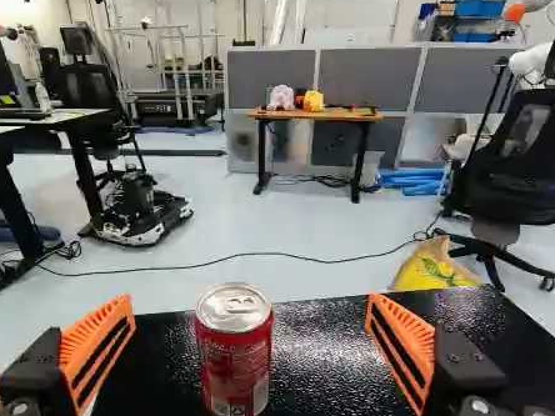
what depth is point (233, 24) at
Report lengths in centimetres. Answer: 669.3cm
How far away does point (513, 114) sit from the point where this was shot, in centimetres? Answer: 141.0cm
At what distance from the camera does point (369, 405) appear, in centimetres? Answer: 25.2cm
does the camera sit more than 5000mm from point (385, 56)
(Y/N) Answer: N
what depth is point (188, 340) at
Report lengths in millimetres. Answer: 303mm
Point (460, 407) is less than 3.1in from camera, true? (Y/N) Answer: N
